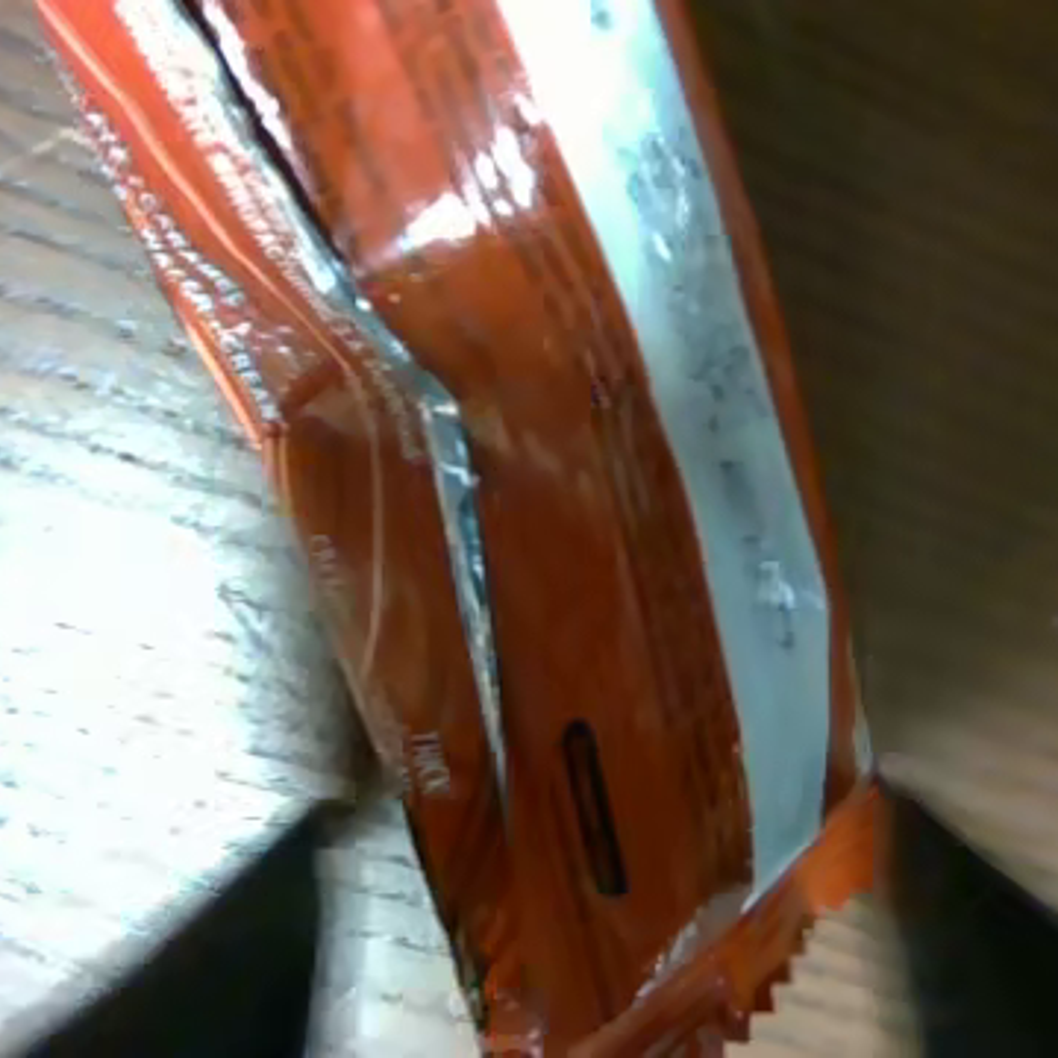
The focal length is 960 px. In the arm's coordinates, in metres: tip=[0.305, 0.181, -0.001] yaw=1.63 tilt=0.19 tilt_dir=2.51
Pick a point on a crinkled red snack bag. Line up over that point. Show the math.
Crinkled red snack bag: at (424, 174)
Going straight down, the gripper lands at: (580, 875)
Offset right in the image ≈ -0.013 m
Offset up in the image ≈ 0.064 m
Image right, in the arm's axes = (cos(yaw), sin(yaw)) = (cos(1.63), sin(1.63)) = (-0.059, 0.998)
Image up, in the arm's axes = (-sin(yaw), cos(yaw)) = (-0.998, -0.059)
Move = offset right · image right + offset up · image up = -0.013 · (-0.059, 0.998) + 0.064 · (-0.998, -0.059) = (-0.063, -0.017) m
New position = tip + move = (0.305, 0.181) + (-0.063, -0.017) = (0.242, 0.164) m
Length of the move = √((-0.063)² + (-0.017)²) = 0.065 m
Lined up before the move (within 0.02 m)? 0.065 ≥ 0.02, so no
